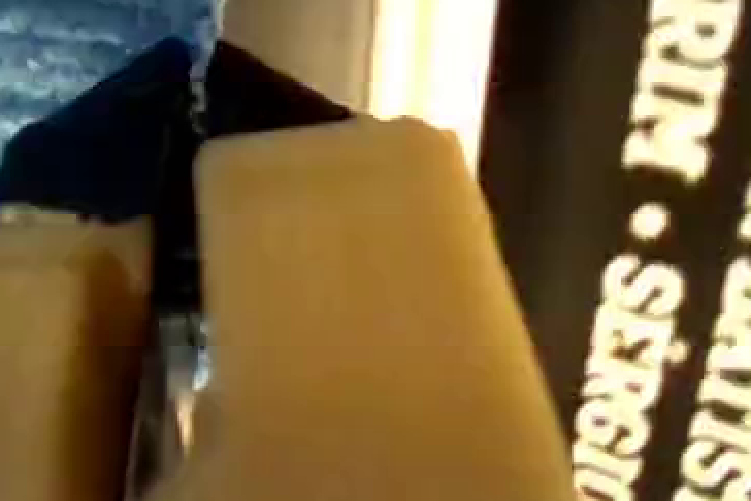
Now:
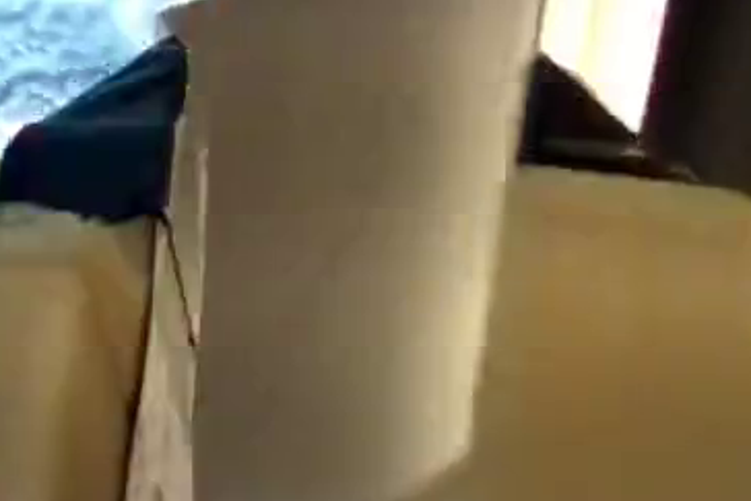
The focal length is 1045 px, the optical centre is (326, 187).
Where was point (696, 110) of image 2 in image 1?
[546, 94]
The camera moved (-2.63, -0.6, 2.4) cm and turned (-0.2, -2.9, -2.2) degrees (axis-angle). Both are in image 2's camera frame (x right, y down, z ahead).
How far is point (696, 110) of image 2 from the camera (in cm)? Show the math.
Match in image 1: (546, 94)
Lens distortion: small
With the camera's turn undone = (546, 94) rotated by (0.2, 2.9, 2.2) degrees = (605, 99)
Shift in x = 605 − 696 = -91 px
Pixels from centre = 605 − 326 = 279 px
Depth = (focal length × move right − pixels from centre × move ahead) ÷ shift = (1045 × (-2.63) − 279 × 2.4) ÷ (-91) = (-2748.35 − 669.6) ÷ (-91) = -3417.95 ÷ (-91) = 37.6 cm
